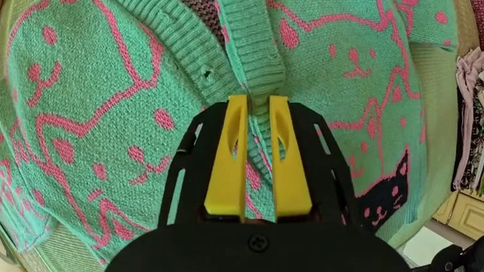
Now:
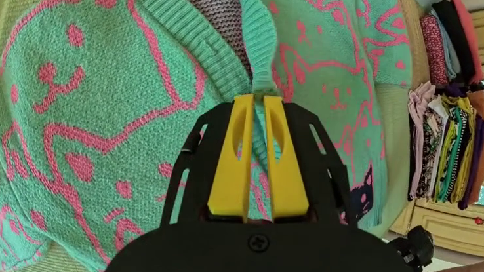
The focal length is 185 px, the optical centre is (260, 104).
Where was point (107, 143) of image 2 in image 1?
[82, 127]
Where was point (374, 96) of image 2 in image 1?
[409, 59]
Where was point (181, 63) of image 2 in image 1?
[137, 39]
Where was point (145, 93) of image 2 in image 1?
[110, 76]
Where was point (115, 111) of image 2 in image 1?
[87, 97]
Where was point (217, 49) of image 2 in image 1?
[176, 16]
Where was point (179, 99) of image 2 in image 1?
[139, 79]
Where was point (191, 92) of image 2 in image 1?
[148, 69]
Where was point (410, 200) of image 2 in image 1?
[452, 191]
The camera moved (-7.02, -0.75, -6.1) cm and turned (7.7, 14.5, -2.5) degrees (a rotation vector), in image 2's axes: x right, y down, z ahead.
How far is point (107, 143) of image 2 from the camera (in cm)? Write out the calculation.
Same point in image 1: (82, 127)
Lens distortion: too large to triangulate
Depth by eye ~ 15.2 cm
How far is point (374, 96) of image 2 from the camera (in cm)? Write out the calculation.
Same point in image 1: (409, 59)
Lens distortion: too large to triangulate
Depth by eye ~ 35.1 cm
